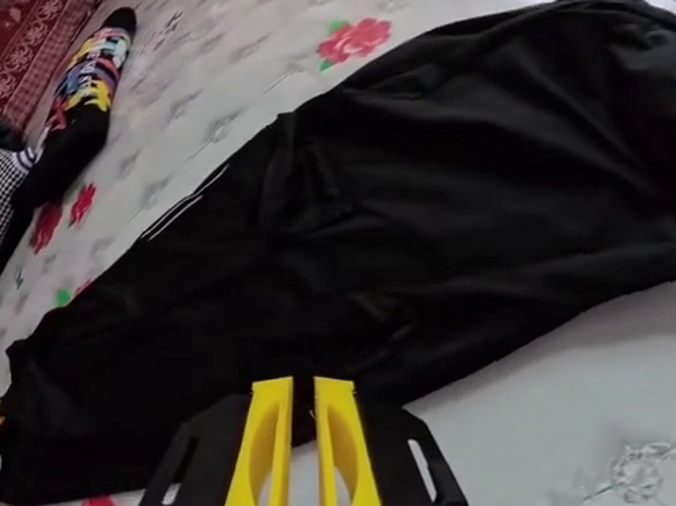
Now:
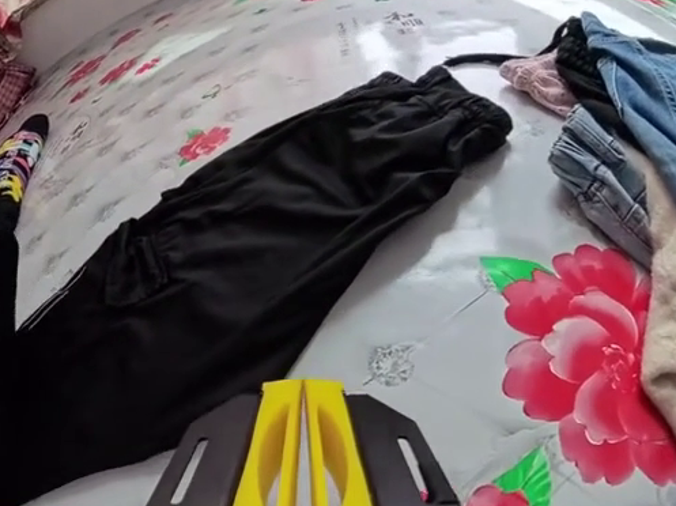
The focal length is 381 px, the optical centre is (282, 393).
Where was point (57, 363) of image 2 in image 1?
[167, 348]
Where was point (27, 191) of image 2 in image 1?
[117, 96]
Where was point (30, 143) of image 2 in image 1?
[115, 41]
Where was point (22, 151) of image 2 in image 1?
[106, 51]
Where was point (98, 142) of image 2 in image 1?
[200, 35]
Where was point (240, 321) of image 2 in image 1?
[440, 355]
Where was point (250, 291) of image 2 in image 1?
[458, 306]
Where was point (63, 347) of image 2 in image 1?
[173, 327]
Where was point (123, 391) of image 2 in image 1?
hidden
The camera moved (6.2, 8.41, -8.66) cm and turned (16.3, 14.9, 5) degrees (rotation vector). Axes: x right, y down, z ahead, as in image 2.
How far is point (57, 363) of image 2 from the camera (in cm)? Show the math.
Same point in image 1: (167, 348)
Lens distortion: too large to triangulate
Depth by eye ≈ 34.2 cm
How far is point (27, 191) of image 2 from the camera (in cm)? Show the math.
Same point in image 1: (117, 96)
Lens distortion: too large to triangulate
Depth by eye ≈ 59.5 cm
